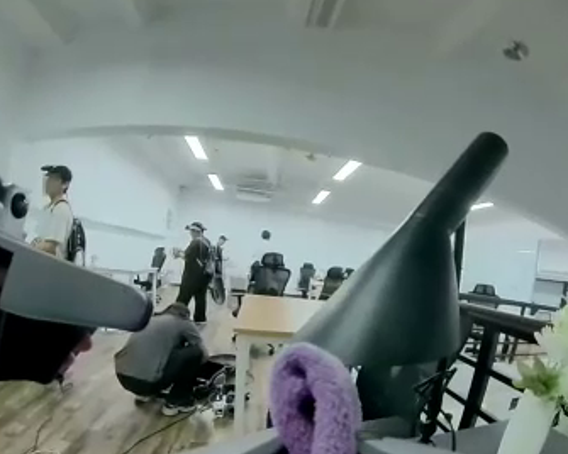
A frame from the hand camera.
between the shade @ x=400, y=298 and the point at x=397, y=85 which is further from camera The point at x=397, y=85
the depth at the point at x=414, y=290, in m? 0.178 meters
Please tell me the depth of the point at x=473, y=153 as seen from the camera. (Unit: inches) 9.2 inches
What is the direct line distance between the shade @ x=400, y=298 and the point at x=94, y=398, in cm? 216.4 centimeters
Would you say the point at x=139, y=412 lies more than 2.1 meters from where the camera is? No
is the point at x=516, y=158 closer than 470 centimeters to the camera Yes
